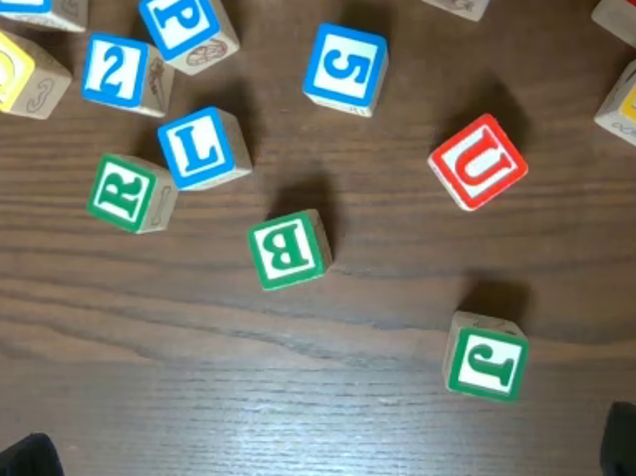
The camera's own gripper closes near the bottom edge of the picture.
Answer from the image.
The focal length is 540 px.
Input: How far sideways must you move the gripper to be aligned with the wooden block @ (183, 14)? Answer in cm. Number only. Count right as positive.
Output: -5.8
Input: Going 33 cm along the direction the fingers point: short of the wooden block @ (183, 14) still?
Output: No.
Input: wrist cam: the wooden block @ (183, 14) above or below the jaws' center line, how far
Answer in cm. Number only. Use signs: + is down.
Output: -7.5
